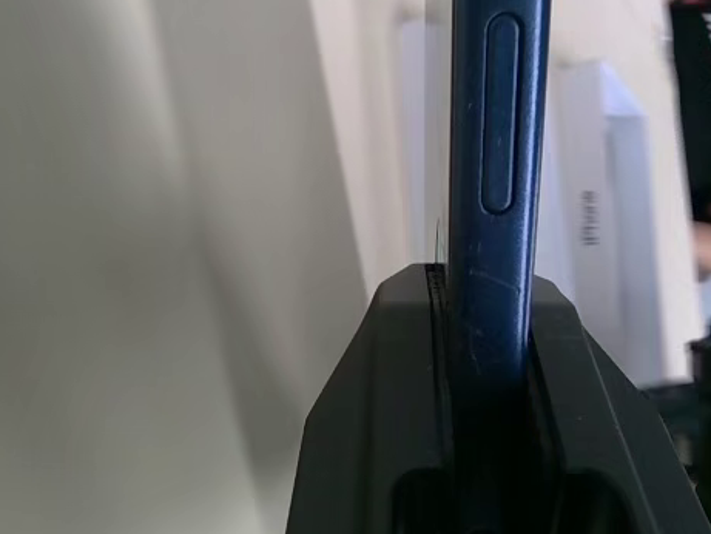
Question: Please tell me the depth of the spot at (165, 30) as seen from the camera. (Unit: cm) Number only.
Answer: 13.4

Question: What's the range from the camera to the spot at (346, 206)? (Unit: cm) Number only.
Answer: 17.5

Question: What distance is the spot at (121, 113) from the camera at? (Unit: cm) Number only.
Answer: 12.4

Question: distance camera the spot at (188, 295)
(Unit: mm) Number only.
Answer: 133

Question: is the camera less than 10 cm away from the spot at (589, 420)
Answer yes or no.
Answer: yes

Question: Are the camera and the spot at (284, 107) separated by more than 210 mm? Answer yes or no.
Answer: no

